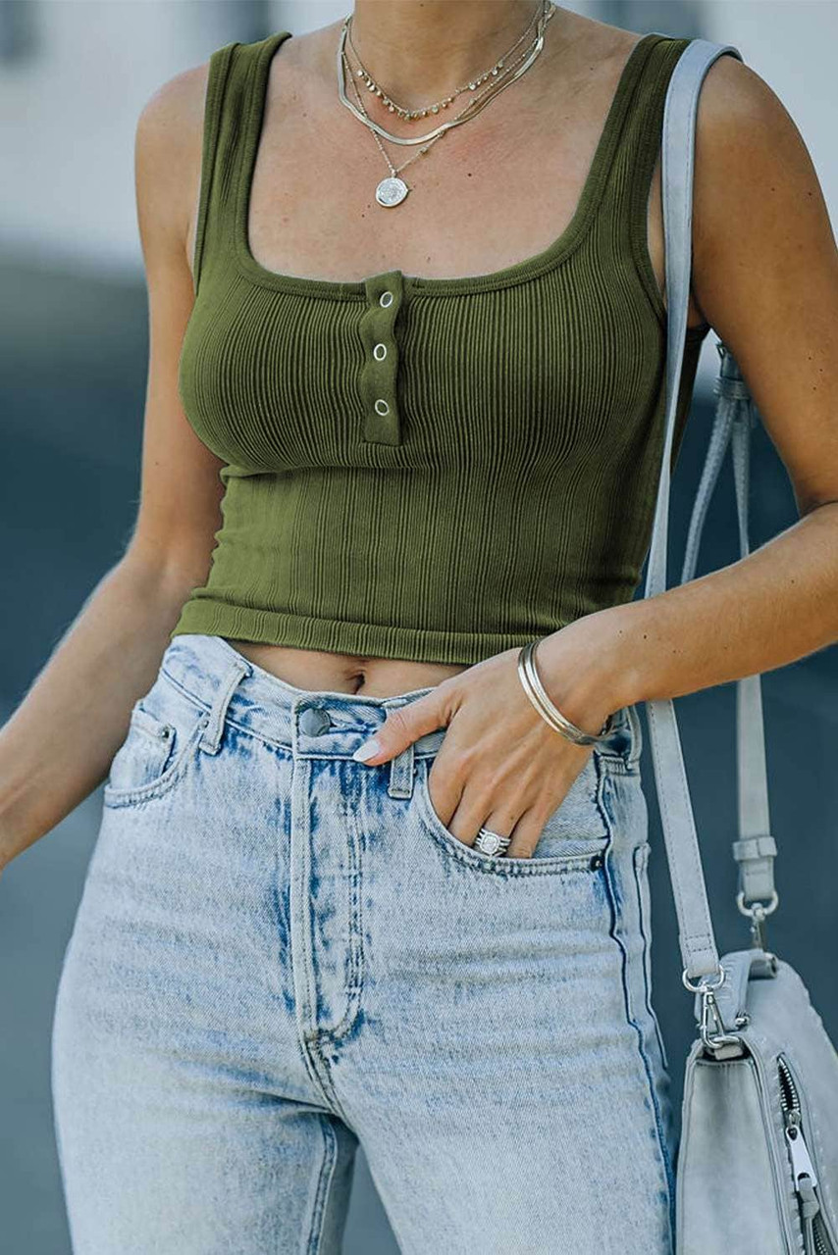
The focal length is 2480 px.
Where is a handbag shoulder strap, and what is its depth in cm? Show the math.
Position in the image: (658, 543)
Edge pixels: (681, 54), (689, 973)
Apparent size = √((689 - 681)² + (973 - 54)²) = 919 px
True size ≈ 55.4 cm
Depth = focal length × true size / apparent size = 2480 × 55.4 / 919 = 149.5 cm
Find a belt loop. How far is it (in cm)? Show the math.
Position in the image: (401, 765)
Edge pixels: (397, 698), (402, 797)
Apparent size = √((402 - 397)² + (797 - 698)²) = 99 px
True size ≈ 5.8 cm
Depth = focal length × true size / apparent size = 2480 × 5.8 / 99 = 145.3 cm
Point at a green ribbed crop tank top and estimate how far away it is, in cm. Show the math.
Position in the image: (429, 413)
Edge pixels: (237, 634), (685, 41)
Apparent size = √((685 - 237)² + (634 - 41)²) = 743 px
True size ≈ 45.4 cm
Depth = focal length × true size / apparent size = 2480 × 45.4 / 743 = 151.5 cm
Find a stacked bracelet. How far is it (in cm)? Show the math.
Position in the image: (549, 706)
Edge pixels: (518, 655), (591, 744)
Apparent size = √((591 - 518)² + (744 - 655)²) = 115 px
True size ≈ 6.8 cm
Depth = focal length × true size / apparent size = 2480 × 6.8 / 115 = 146.6 cm
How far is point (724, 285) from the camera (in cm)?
151.6
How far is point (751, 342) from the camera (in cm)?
152.1
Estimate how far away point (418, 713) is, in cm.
146.0
